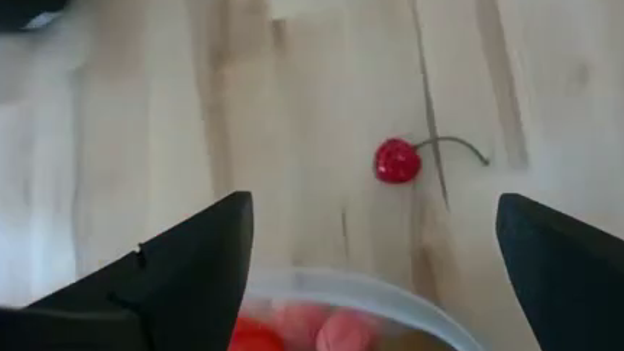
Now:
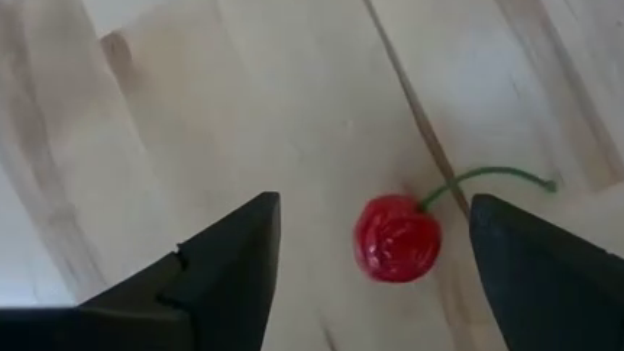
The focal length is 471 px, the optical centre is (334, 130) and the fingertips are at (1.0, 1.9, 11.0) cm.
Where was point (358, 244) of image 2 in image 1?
[374, 159]
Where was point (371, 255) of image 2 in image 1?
[380, 166]
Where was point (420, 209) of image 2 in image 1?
[413, 149]
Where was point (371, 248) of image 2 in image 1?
[381, 163]
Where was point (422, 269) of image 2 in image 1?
[405, 179]
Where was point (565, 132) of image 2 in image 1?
[503, 136]
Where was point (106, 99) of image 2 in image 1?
[265, 53]
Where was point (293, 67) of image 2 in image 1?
[369, 64]
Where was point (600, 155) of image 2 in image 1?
[518, 154]
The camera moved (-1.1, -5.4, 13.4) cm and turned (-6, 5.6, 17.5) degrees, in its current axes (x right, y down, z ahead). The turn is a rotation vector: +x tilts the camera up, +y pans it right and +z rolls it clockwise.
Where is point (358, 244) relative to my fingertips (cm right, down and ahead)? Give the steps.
Same point in image 1: (374, 159)
Lens distortion: small
Without the rotation = (374, 159) rotated by (6, -5.6, -17.5) degrees = (328, 104)
Disparity in y = 104 - 244 = -140 px
Pixels from centre = 104 - 130 = -26 px
Depth = (focal length · move down - pixels from centre · move ahead) / disparity = (471 · (-5.4) - (-26) · 13.4) / (-140) = (-2543.4 - (-348.4)) / (-140) = -2195 / (-140) = 15.7 cm
Right of the camera = (x - centre x) · depth / focal length = (358 - 334) · 15.7 / 471 = 0.8 cm
Down from the camera = (y - centre y) · depth / focal length = (244 - 130) · 15.7 / 471 = 3.8 cm
From the fingertips = (right, down, depth) - fingertips = (0.8, 3.8, 15.7) - (1.0, 1.9, 11.0) = (-0.2, 1.9, 4.7) cm
Is that point where the fingertips would close? no
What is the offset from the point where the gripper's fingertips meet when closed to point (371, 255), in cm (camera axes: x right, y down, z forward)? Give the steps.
Same point in image 1: (380, 166)
Lens distortion: small
Without the rotation = (380, 166) rotated by (6, -5.6, -17.5) degrees = (336, 109)
Disparity in y = 109 - 255 = -146 px
Pixels from centre = 109 - 130 = -21 px
Depth = (focal length · move down - pixels from centre · move ahead) / disparity = (471 · (-5.4) - (-21) · 13.4) / (-146) = (-2543.4 - (-281.4)) / (-146) = -2262 / (-146) = 15.5 cm
Right of the camera = (x - centre x) · depth / focal length = (371 - 334) · 15.5 / 471 = 1.2 cm
Down from the camera = (y - centre y) · depth / focal length = (255 - 130) · 15.5 / 471 = 4.1 cm
From the fingertips = (right, down, depth) - fingertips = (1.2, 4.1, 15.5) - (1.0, 1.9, 11.0) = (0.2, 2.2, 4.5) cm
Is that point where the fingertips would close? no
